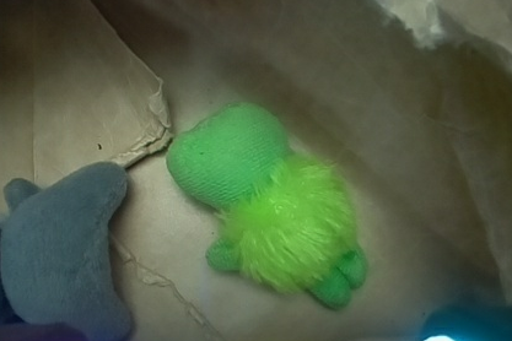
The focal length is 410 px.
Would a gripper entering from the left border of the photo reach the grey plush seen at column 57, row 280 sooner than one entering from the right border?
=> yes
Would turning the camera left swing it toward or away from the grey plush?
=> toward
To drag a selection box from the center of the fuzzy lime-green plush animal to the center of the grey plush in top-origin pixel coordinates, would the y displacement be positive or negative?
=> positive
